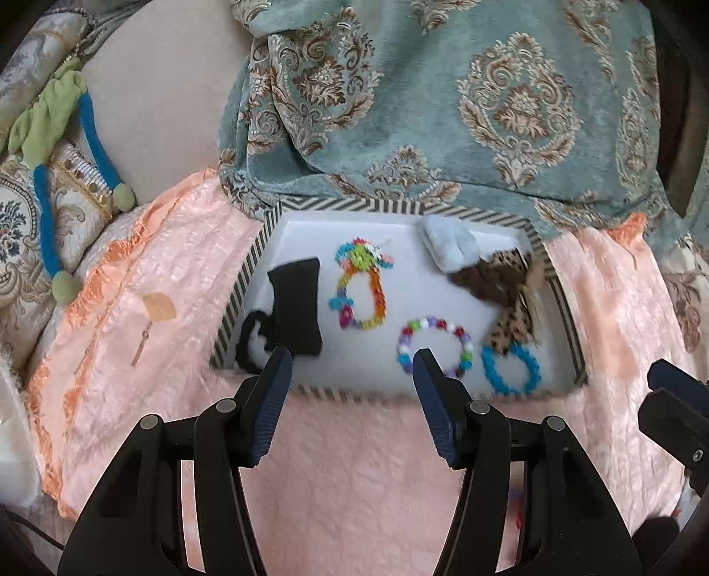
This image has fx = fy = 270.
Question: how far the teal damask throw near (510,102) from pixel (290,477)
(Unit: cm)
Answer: About 51.4 centimetres.

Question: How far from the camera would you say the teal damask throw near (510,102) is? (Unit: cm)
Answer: It's 27.9 centimetres away.

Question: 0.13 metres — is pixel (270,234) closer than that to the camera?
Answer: no

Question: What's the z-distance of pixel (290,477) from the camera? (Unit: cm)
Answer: 16.7 centimetres from the camera.

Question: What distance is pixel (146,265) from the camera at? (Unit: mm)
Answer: Around 312 millimetres.

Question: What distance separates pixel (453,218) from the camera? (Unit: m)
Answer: 0.285 metres.

